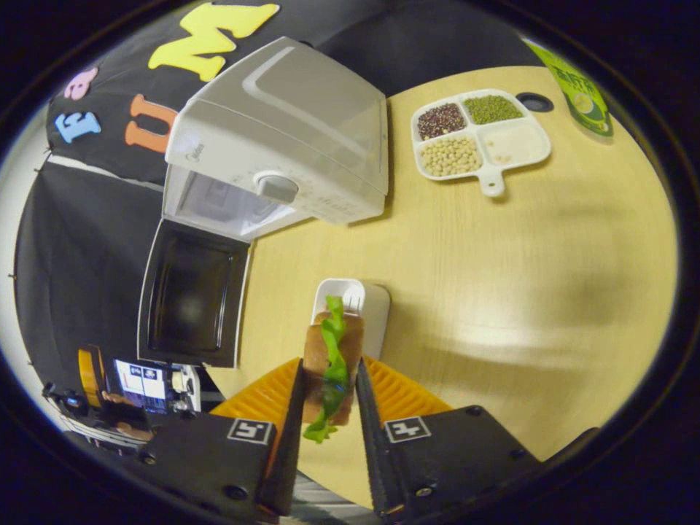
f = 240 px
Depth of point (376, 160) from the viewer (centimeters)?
Depth: 24.6 cm.

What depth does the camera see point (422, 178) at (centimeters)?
It's 24.1 cm away.

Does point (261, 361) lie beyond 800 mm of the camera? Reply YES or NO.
NO

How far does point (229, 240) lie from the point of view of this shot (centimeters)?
Close to 48.3 cm.

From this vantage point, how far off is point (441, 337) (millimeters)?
Roughly 185 mm.

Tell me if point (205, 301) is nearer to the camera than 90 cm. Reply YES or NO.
YES

